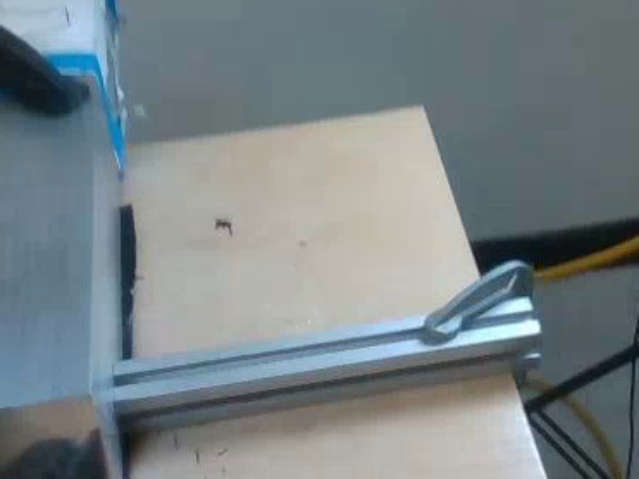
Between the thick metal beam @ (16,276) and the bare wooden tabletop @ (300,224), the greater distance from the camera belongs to the bare wooden tabletop.
